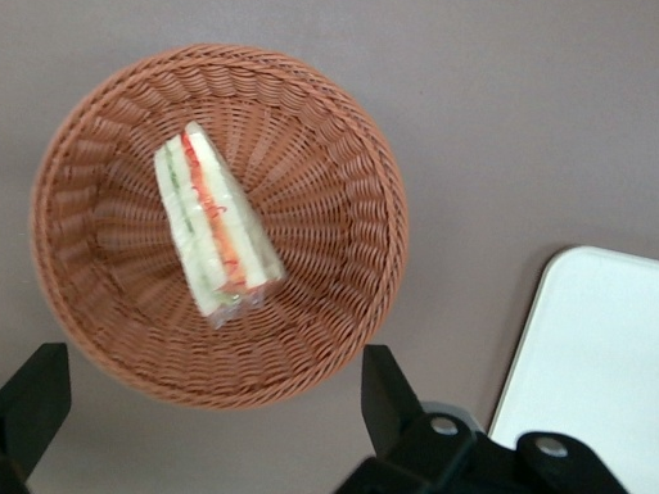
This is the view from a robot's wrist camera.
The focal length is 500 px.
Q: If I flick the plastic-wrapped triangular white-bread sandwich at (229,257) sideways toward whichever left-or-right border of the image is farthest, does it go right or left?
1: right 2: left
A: 1
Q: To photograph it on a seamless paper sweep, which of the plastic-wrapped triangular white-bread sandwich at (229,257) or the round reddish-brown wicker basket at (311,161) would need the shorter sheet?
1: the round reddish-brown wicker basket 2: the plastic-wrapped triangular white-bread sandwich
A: 2
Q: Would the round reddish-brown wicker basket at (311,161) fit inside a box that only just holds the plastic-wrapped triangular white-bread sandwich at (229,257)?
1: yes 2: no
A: 2
